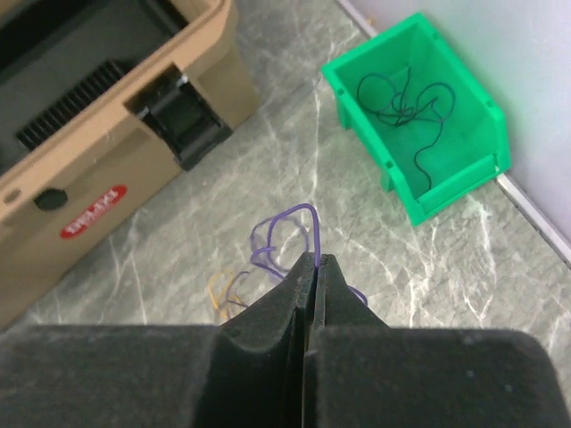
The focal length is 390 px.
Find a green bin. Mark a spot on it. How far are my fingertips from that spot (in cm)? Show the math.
Where the fingertips would meet: at (317, 261), depth: about 14.9 cm
Green bin: at (424, 116), depth: about 44.0 cm
Ahead = object depth - fingertip depth = 44.0 - 14.9 = 29.1 cm
Right of the fingertips: about 11.0 cm
Down from the fingertips: about -12.8 cm
Straight-line distance = sqrt(ahead^2 + right^2 + down^2) = sqrt(29.1^2 + 11.0^2 + (-12.8)^2) = 33.6 cm
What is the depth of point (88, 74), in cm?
39.8
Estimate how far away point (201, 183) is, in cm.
45.6
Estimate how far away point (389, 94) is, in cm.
44.3
